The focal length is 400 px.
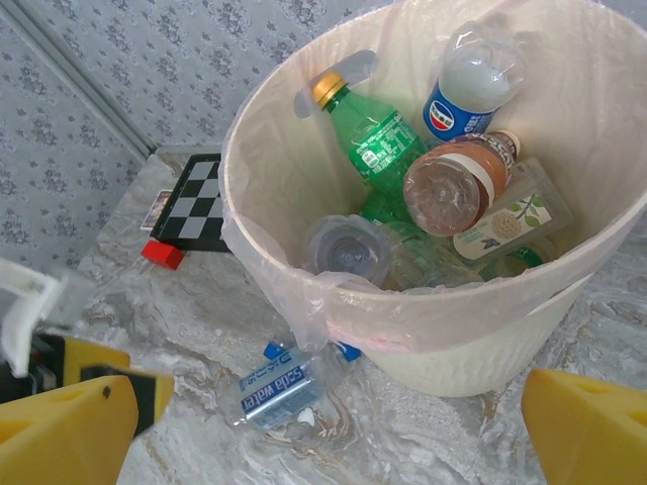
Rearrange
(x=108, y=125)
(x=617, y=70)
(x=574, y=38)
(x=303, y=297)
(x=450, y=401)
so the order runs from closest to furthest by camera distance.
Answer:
(x=303, y=297) < (x=617, y=70) < (x=574, y=38) < (x=450, y=401) < (x=108, y=125)

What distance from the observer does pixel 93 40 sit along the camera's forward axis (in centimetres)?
67.2

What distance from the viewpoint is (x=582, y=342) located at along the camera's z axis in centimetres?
41.0

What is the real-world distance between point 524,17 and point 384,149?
134mm

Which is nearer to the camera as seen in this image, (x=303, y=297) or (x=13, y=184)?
(x=303, y=297)

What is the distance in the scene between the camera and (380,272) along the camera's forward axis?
21.4 cm

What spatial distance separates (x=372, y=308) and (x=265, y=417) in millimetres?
306

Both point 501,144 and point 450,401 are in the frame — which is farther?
point 450,401

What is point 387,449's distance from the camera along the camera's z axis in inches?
16.27

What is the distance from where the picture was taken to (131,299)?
2.102ft

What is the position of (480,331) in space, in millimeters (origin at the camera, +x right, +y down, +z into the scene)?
(73, 42, 185)

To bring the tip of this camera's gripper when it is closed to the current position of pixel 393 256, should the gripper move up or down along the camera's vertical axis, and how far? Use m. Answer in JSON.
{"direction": "up", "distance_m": 0.025}

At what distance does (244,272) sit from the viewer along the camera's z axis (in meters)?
0.599

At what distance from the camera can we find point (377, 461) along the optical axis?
16.14 inches

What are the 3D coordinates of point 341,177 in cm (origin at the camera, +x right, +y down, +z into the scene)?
(1.7, -6.8, 40.7)

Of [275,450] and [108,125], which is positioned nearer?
[275,450]

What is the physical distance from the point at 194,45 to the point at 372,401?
58.2 cm

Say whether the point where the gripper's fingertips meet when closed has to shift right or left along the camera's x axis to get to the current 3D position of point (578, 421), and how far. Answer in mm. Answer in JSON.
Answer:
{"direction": "right", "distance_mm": 47}

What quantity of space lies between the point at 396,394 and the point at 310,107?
317 mm

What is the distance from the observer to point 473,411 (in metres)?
0.407

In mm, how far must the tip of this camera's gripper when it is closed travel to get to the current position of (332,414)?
390

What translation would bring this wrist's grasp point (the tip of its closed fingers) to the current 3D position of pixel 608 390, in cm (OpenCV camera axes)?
(5.5, -0.6, -1.6)

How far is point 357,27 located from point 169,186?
56.6cm

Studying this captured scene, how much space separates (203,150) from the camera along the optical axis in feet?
2.677

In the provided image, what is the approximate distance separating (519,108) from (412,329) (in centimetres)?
25.2

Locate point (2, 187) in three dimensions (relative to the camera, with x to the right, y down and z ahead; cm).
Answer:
(-54.2, -9.4, 65.7)

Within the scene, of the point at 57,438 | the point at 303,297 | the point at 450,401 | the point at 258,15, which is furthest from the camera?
the point at 258,15
